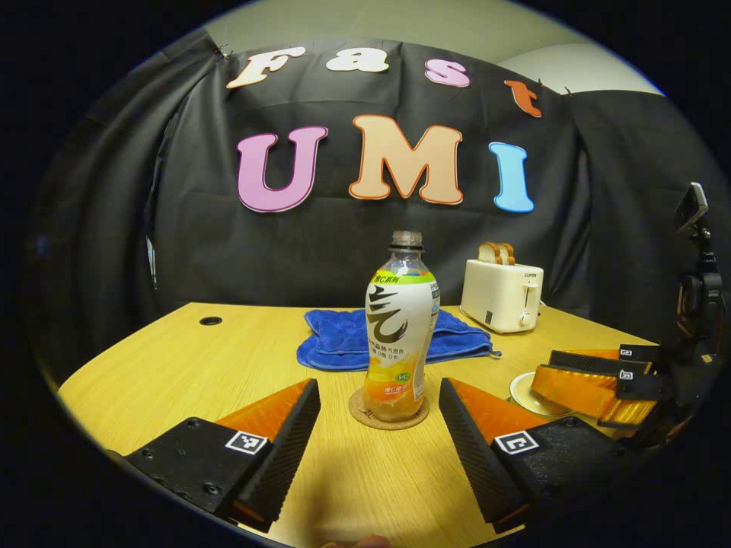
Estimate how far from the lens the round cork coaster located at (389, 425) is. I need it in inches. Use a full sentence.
The camera sees the round cork coaster located at (389, 425) at a depth of 7.6 inches.
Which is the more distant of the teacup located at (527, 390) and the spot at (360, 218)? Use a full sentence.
For the teacup located at (527, 390) versus the spot at (360, 218), the deeper object is the spot at (360, 218).
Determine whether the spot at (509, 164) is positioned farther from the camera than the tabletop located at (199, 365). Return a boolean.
True
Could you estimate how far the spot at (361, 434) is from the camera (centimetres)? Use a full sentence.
The depth of the spot at (361, 434) is 18.4 centimetres.
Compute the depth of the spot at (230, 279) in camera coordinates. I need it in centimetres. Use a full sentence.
The range from the camera to the spot at (230, 279) is 64.4 centimetres.
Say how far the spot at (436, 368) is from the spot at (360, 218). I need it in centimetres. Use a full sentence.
The Euclidean distance from the spot at (436, 368) to the spot at (360, 218) measures 49.5 centimetres.
